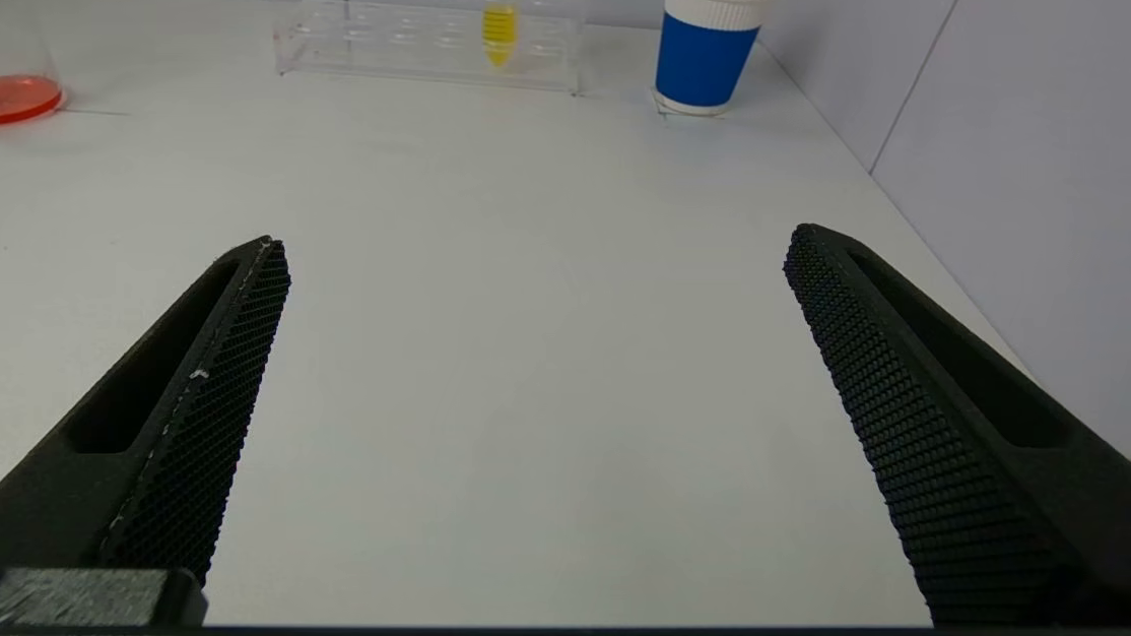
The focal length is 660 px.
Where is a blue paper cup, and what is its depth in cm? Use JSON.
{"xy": [713, 19], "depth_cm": 45.3}
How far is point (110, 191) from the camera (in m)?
0.374
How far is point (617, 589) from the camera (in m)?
0.214
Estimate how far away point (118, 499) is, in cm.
7.0
